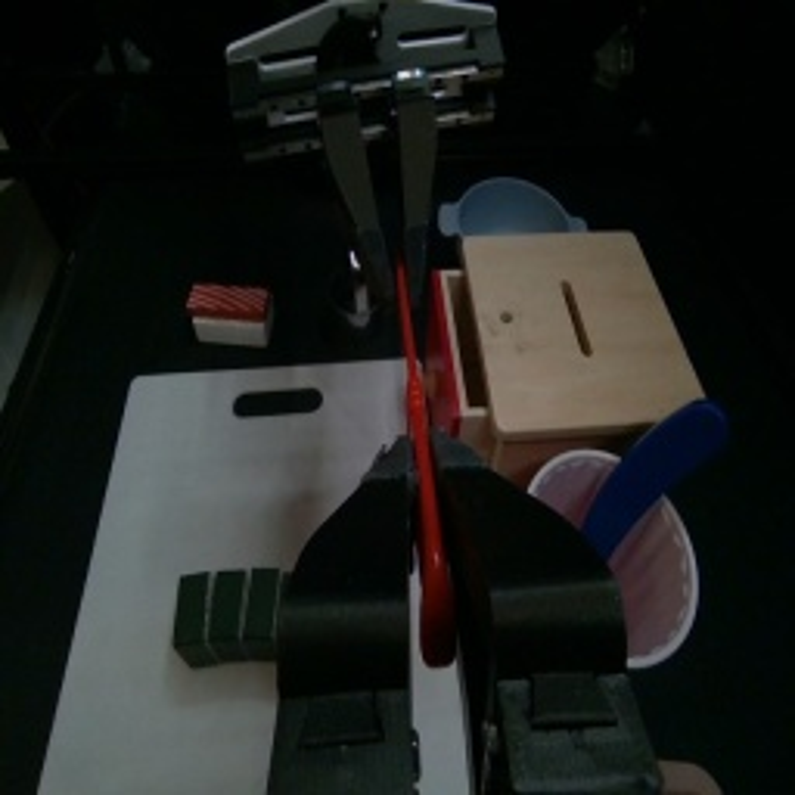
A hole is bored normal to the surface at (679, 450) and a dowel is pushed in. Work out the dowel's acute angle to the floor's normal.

70°

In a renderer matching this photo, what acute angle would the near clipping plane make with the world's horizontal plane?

38°

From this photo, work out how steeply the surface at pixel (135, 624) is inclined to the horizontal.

1°

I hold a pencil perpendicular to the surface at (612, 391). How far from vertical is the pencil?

2°

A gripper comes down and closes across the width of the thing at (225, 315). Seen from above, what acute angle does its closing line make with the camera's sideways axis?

89°

